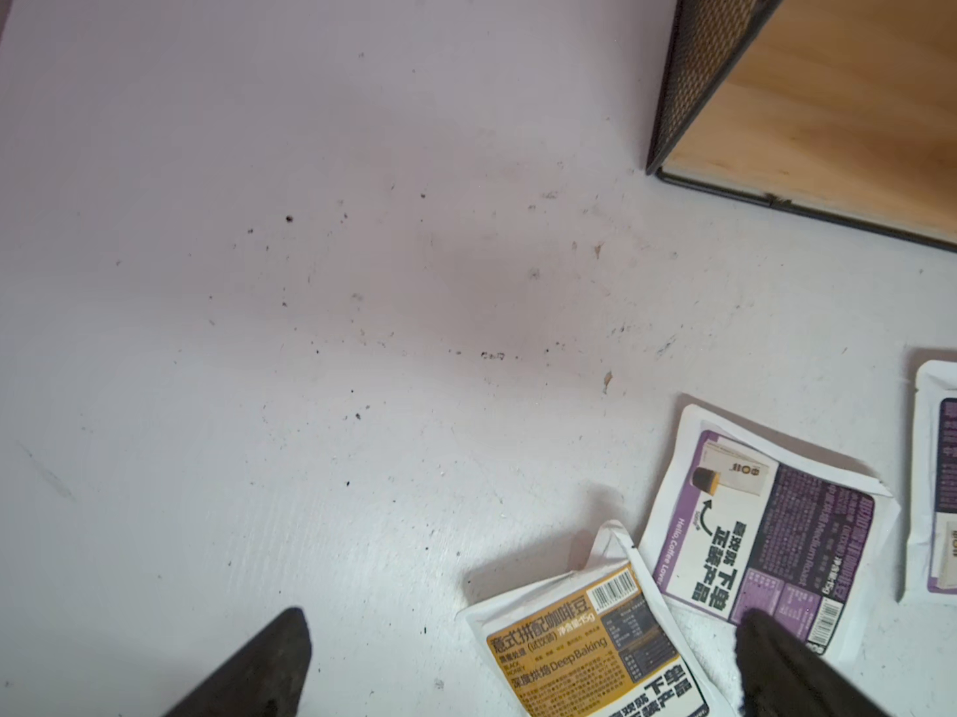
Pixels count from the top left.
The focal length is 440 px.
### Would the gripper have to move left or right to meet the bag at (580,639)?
The bag at (580,639)? right.

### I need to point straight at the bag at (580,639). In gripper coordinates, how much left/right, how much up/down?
The gripper should go 2.9cm right and 10.7cm down.

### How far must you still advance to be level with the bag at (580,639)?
7.4cm.

